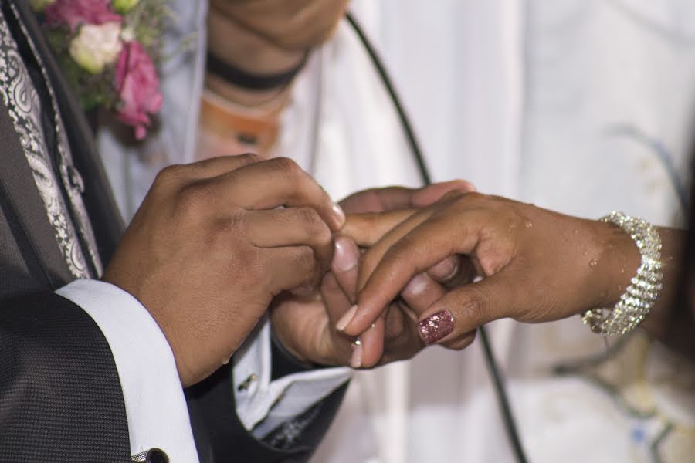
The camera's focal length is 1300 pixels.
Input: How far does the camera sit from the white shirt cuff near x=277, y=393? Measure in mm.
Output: 744 mm
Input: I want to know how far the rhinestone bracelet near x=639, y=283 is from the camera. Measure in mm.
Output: 709 mm
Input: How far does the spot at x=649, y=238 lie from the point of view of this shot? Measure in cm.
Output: 72.1 cm
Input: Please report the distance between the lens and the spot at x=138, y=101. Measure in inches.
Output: 32.8 in
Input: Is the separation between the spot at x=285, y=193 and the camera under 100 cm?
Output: yes
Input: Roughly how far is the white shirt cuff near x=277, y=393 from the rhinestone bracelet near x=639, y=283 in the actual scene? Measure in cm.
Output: 21.3 cm
